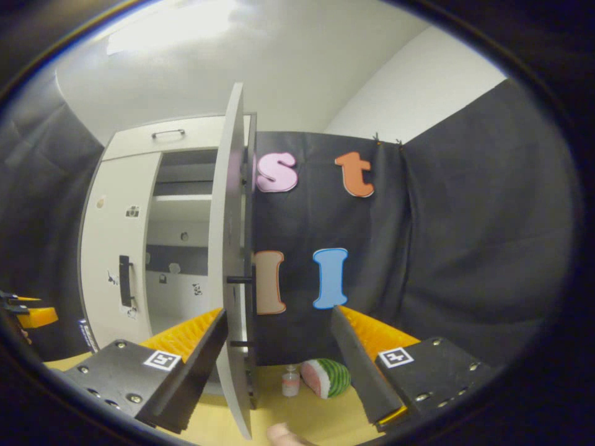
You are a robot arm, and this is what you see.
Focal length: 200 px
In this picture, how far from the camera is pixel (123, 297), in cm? around 28.6 cm
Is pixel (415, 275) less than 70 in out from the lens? yes
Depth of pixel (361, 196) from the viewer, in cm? around 95.4 cm
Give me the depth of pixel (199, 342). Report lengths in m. around 0.087 m
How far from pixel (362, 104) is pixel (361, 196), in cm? around 148.1 cm
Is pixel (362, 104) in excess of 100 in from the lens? no
